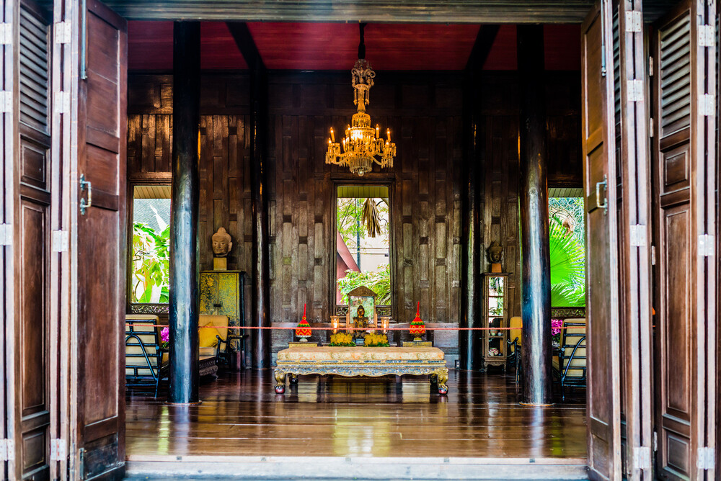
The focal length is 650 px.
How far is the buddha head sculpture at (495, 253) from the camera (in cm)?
1025.8
